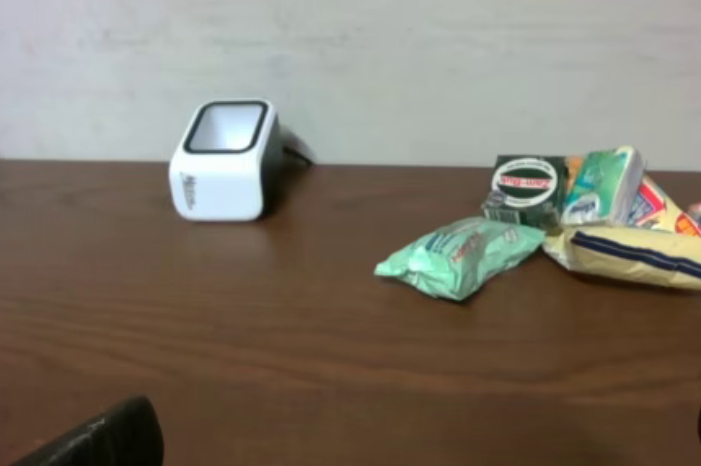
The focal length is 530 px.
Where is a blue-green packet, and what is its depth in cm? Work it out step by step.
Location: (475, 248)
Edge pixels: (444, 226), (479, 287)
Apparent size = sqrt((479 - 444)^2 + (287 - 226)^2) = 70 px
Physical size ≈ 5.6 cm
Distance = focal length * physical size / apparent size = 530 * 5.6 / 70 = 42.4 cm
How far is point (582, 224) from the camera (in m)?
0.41
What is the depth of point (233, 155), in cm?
48.8
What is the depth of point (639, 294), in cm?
39.9
